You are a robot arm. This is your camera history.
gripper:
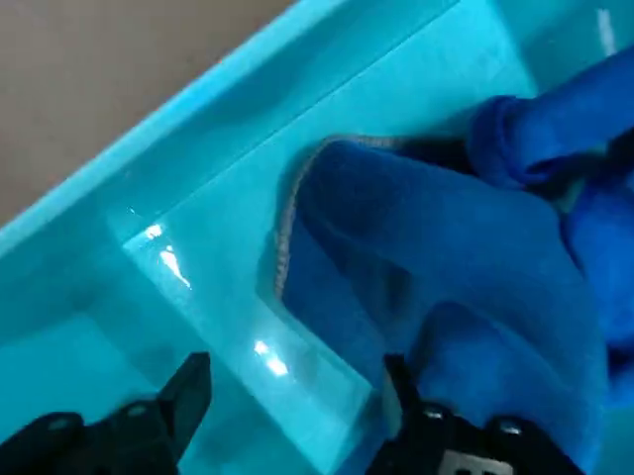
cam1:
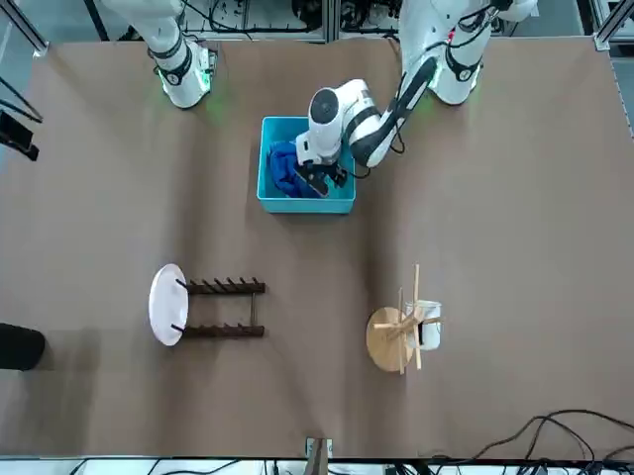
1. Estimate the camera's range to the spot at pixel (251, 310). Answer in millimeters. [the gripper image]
About 185 mm
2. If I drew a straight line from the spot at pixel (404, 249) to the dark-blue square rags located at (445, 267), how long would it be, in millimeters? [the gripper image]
About 16 mm
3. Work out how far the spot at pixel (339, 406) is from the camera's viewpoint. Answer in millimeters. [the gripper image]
About 201 mm
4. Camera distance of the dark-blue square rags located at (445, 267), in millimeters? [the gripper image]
About 141 mm
